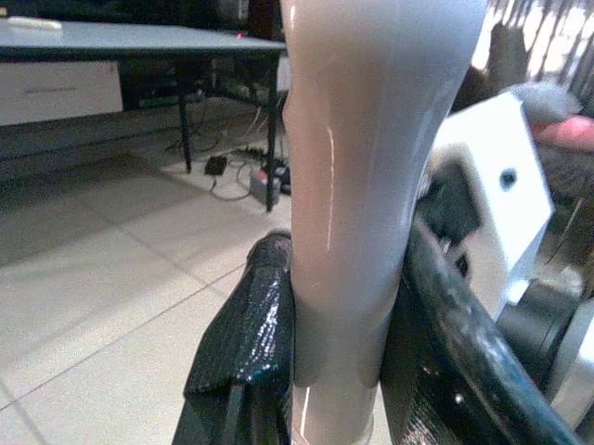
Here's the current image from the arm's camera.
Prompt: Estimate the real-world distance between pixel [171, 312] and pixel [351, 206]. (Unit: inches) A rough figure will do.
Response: Approximately 38 inches.

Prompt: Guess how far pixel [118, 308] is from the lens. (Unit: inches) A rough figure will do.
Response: Approximately 36 inches.

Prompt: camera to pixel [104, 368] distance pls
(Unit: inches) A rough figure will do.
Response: Approximately 32 inches.

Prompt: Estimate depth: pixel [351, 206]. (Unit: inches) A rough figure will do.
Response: Approximately 2 inches.

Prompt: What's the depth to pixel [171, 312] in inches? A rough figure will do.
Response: Approximately 37 inches.

